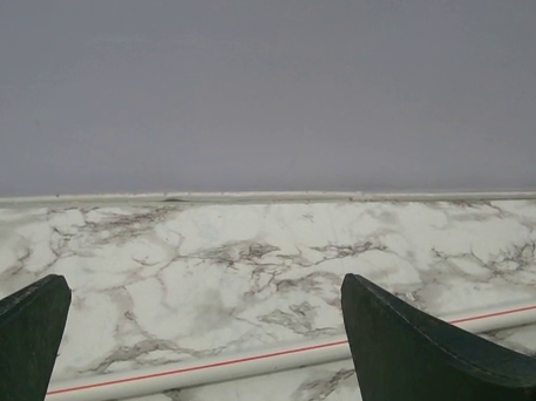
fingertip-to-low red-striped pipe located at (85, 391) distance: 37.1 cm
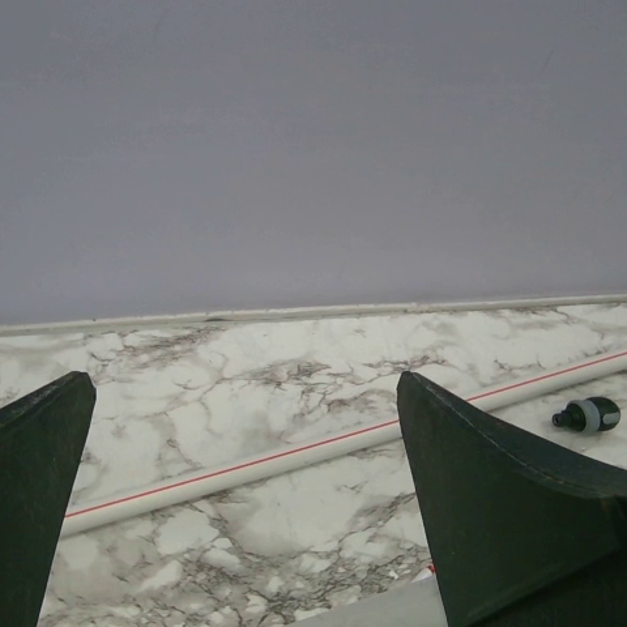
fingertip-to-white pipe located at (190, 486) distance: 39.8 cm
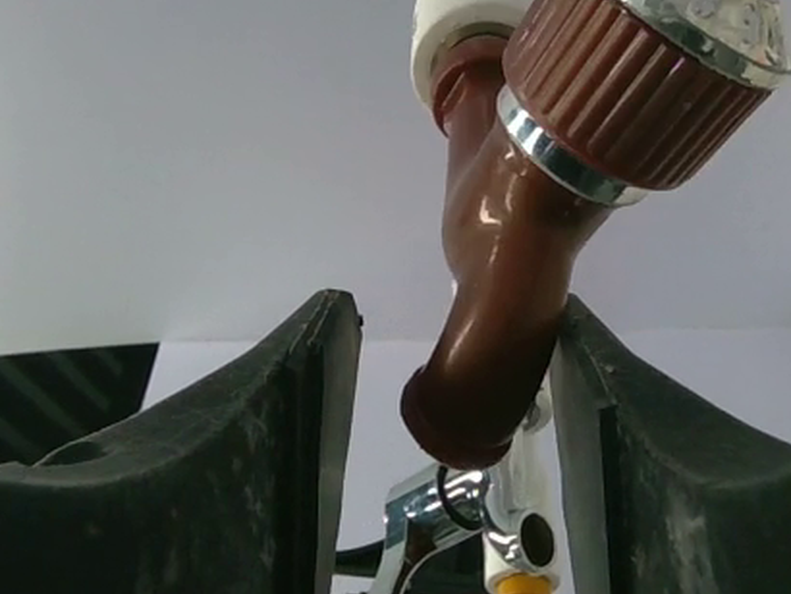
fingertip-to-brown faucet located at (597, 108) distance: 5.4 cm
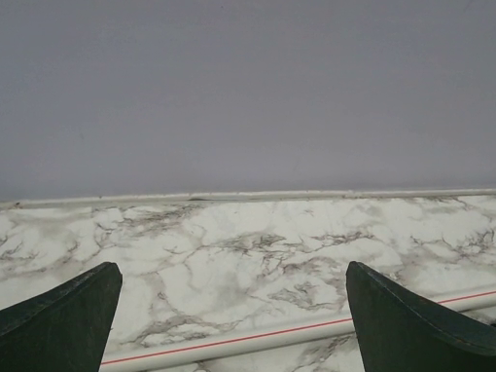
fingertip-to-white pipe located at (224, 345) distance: 36.9 cm
